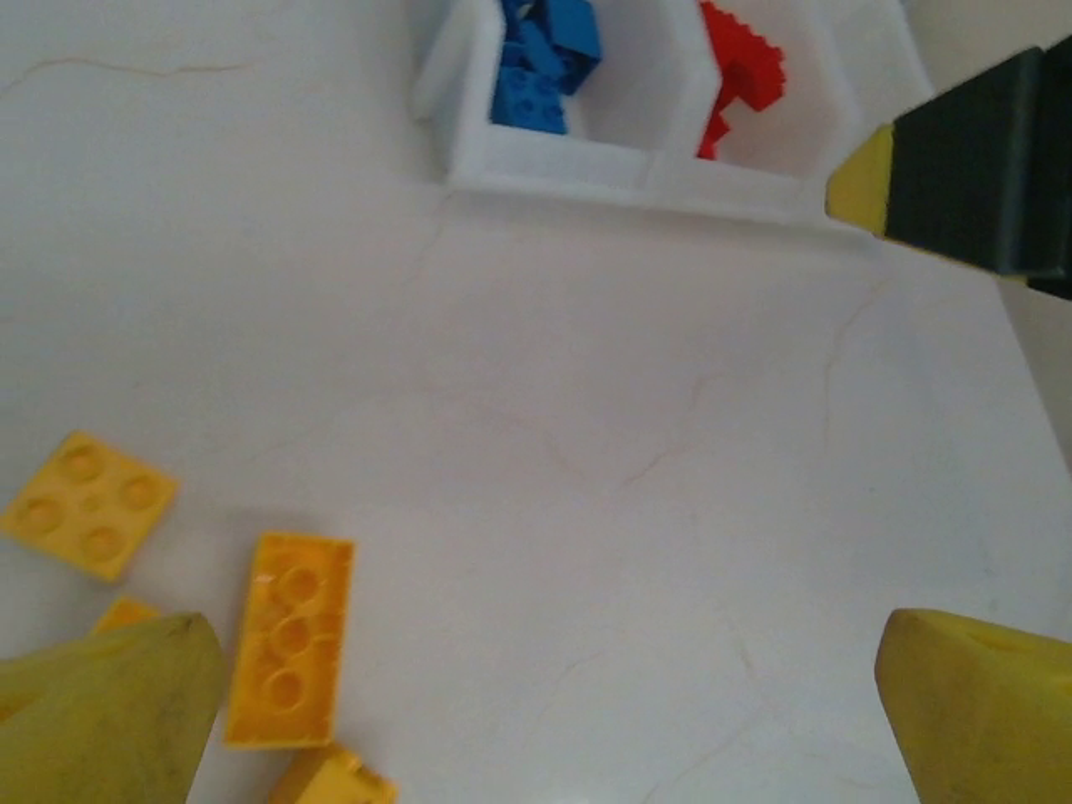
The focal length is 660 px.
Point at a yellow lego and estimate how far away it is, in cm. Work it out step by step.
Position in the image: (94, 501)
Endpoints: (39, 471), (141, 542)
Span in the image = √((141 - 39)² + (542 - 471)²) = 124 px
Real span ≈ 3.2 cm
Depth = focal length × real span / span in the image = 660 × 3.2 / 124 = 17.0 cm
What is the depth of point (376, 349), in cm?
27.5
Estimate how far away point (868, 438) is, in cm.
42.8
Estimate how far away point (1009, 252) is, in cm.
18.0
